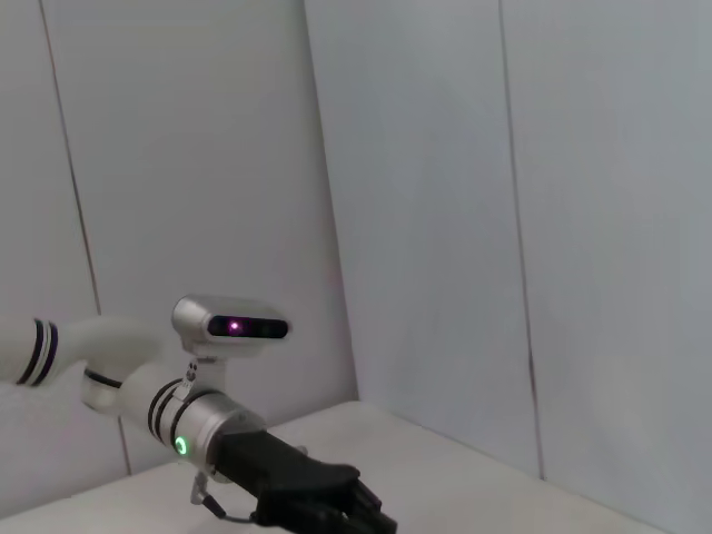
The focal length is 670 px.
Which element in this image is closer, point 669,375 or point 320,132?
point 669,375

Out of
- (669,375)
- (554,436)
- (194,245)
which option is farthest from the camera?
(194,245)

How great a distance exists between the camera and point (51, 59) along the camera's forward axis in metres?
0.841

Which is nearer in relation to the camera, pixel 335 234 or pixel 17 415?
pixel 17 415

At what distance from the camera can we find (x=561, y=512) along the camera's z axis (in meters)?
0.748

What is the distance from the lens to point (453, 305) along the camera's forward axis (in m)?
0.857

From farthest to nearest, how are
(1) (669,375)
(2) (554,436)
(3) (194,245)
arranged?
(3) (194,245) > (2) (554,436) > (1) (669,375)

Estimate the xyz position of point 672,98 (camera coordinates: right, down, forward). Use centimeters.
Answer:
(24.9, -13.7, 54.8)

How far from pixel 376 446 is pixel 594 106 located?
21.99 inches

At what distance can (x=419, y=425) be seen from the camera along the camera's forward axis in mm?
1002

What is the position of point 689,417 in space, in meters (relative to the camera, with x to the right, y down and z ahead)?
(0.293, 0.134, 0.612)

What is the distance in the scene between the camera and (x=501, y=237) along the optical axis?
75.4 centimetres

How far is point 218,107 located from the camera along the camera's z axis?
3.140 ft

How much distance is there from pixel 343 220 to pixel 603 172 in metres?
0.484

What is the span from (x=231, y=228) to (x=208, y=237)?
0.037 meters

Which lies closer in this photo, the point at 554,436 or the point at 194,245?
the point at 554,436

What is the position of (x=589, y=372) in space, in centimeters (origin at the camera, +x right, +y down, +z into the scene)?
(23.2, 10.6, 69.7)

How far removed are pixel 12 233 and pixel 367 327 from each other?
50.4cm

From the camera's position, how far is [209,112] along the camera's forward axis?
37.48 inches

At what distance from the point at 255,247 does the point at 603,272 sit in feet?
1.784

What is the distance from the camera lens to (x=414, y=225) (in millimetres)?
886

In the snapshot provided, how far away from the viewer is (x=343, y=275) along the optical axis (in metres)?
1.082

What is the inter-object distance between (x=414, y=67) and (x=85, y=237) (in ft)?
1.577
